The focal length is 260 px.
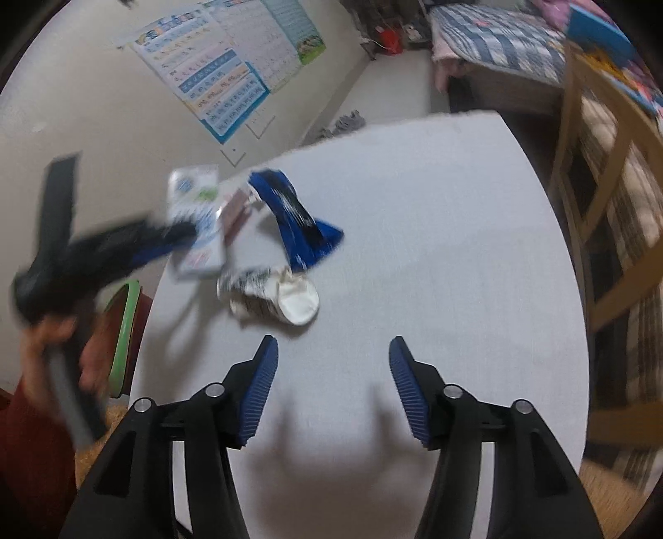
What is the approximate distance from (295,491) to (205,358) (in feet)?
0.554

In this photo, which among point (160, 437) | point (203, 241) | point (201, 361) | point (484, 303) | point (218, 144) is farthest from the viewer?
point (218, 144)

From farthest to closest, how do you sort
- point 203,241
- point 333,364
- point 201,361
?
1. point 201,361
2. point 203,241
3. point 333,364

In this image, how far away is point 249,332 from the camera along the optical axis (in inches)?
9.27

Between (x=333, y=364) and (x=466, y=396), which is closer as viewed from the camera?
(x=466, y=396)

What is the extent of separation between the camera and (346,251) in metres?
0.230

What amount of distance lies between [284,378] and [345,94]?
5.949 feet

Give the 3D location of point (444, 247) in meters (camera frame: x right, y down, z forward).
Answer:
(0.090, -0.026, 0.192)

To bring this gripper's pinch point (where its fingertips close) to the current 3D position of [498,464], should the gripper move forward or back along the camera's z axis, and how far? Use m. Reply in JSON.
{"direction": "back", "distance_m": 0.076}

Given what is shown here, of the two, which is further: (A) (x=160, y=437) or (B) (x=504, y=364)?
(B) (x=504, y=364)

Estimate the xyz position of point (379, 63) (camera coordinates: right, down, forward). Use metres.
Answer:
(0.409, -1.854, 1.576)

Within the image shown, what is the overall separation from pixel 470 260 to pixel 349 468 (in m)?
0.179

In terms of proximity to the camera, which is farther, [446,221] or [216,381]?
[216,381]

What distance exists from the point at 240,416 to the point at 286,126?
3.999 feet

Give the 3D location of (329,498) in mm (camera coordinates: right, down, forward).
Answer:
(-2, 161, 137)

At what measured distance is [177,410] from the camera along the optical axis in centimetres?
6.8

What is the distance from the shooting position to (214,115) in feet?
2.247

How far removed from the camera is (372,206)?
241 millimetres

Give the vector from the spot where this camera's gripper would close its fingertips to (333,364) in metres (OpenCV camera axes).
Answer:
(0.000, 0.028, 0.058)

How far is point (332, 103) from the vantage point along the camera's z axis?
129.4 cm

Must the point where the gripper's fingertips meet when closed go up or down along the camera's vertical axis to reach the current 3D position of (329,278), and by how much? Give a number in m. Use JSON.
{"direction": "up", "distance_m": 0.037}

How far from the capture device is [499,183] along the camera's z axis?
0.192 metres

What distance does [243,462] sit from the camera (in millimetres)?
175

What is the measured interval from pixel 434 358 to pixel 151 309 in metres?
0.419

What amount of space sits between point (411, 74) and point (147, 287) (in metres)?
1.936

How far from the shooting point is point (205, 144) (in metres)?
0.689

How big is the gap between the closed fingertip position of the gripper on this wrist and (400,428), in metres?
0.079
